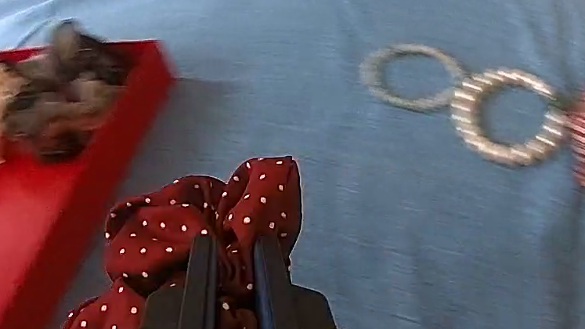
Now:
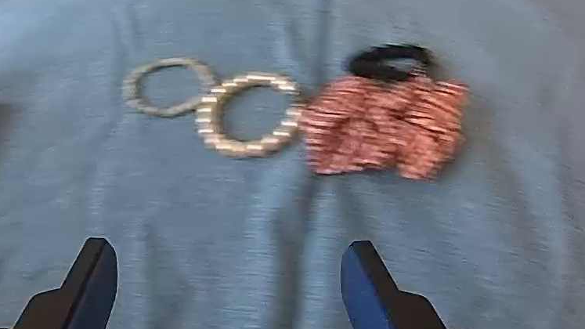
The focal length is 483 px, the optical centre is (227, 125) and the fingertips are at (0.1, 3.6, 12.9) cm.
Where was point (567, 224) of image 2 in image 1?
out of view
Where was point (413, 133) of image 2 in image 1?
out of view
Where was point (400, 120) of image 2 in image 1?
out of view
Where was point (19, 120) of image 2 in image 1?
[237, 101]
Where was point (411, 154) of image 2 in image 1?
out of view
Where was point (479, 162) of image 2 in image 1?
out of view
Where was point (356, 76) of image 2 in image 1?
out of view
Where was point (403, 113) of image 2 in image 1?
out of view
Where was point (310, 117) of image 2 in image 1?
[581, 126]
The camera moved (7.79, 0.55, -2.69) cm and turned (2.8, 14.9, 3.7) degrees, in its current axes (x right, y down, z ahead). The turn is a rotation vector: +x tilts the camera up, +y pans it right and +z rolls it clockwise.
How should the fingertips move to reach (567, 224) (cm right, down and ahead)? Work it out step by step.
In image 1: out of view, so can't triangulate
Depth by eye ≈ 20.5 cm
Right of the camera ≈ 18.0 cm
Down from the camera ≈ 5.2 cm
Offset = (right, down, depth) - fingertips = (18.0, 5.2, 20.5) - (0.1, 3.6, 12.9) = (17.9, 1.6, 7.6) cm
Is that point where the fingertips would close? no
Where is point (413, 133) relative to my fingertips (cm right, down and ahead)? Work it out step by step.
In image 1: out of view, so can't triangulate
Depth by eye ≈ 24.5 cm
Right of the camera ≈ 10.0 cm
Down from the camera ≈ 0.4 cm
Offset = (right, down, depth) - fingertips = (10.0, 0.4, 24.5) - (0.1, 3.6, 12.9) = (9.9, -3.2, 11.6) cm
Is that point where the fingertips would close? no
